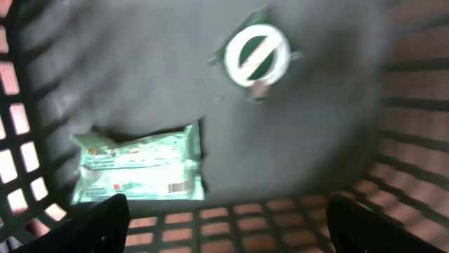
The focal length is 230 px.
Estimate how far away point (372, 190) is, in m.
0.258
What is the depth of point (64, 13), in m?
0.216
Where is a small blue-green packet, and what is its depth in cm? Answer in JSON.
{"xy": [145, 168], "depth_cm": 22.2}
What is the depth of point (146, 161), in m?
0.221
